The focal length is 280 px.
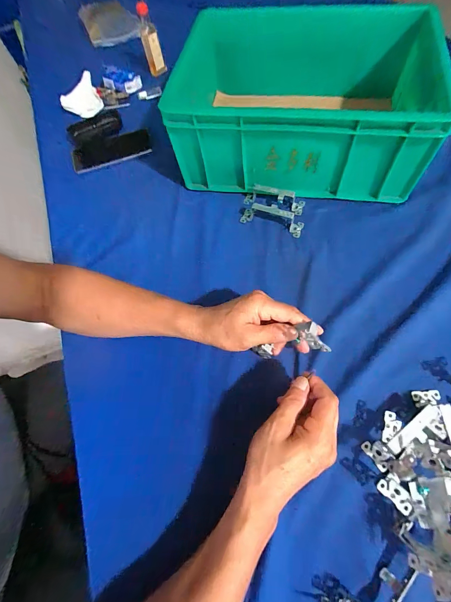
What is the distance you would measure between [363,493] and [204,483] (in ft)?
0.594

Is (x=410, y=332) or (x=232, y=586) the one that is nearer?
(x=232, y=586)

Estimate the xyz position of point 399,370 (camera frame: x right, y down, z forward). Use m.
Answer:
(0.227, 0.090, 0.344)

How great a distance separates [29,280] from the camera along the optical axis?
0.341 m

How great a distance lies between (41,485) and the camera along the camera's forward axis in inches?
16.47

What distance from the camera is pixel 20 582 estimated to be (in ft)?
1.086

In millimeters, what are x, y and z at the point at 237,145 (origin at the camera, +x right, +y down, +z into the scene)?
(20, -232, 421)

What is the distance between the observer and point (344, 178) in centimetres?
43.9

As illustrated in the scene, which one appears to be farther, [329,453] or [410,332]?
[410,332]

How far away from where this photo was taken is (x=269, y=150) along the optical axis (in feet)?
1.381

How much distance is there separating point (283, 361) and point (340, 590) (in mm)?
231

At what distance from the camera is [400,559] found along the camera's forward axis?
25.9 centimetres

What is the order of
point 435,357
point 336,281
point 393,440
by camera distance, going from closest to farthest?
point 393,440
point 435,357
point 336,281

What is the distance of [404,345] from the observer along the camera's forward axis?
357 mm

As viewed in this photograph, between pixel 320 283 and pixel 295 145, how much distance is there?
0.676 feet

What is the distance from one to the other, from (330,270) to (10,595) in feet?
1.862

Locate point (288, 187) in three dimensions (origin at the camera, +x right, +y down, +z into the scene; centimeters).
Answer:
(11.0, -19.4, 47.5)

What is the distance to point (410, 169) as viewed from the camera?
407 millimetres

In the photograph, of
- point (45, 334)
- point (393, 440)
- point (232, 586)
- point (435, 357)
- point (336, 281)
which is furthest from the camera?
point (45, 334)

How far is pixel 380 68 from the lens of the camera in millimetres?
524

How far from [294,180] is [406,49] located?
12.38 inches

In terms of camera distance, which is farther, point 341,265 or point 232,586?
point 341,265

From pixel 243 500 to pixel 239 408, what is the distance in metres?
0.120
